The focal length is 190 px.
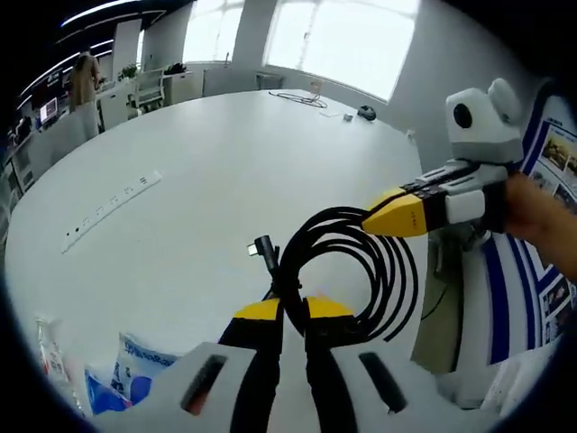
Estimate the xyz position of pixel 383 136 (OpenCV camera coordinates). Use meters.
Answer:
(0.524, -0.454, 0.955)

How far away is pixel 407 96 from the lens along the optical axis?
4.605ft

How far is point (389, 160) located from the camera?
0.69 m

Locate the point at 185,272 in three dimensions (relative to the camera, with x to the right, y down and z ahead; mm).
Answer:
(-148, 80, 221)

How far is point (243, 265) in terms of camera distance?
0.25 meters

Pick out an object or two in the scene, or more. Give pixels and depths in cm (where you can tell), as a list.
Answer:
- white power strip (108, 209)
- white table (225, 153): 44.4 cm
- small bottle (50, 352)
- mouse (365, 112): 117.5 cm
- person (86, 78)
- black coiled cable (361, 271)

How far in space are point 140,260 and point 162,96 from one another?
123.85 inches

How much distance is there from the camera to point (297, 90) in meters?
1.45

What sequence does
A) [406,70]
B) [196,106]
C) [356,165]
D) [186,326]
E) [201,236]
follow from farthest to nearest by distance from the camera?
1. [406,70]
2. [196,106]
3. [356,165]
4. [201,236]
5. [186,326]

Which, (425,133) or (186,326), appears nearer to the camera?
(186,326)

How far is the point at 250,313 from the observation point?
8.5cm

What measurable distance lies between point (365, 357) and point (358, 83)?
2.30m

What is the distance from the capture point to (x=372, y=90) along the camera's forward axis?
1.62 metres

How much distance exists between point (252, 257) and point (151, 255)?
6.23 inches

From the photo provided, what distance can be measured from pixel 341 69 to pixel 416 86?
858 millimetres

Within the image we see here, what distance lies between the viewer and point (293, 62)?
1.84 m

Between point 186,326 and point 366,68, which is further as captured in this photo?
point 366,68

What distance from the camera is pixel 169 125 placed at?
1.709ft
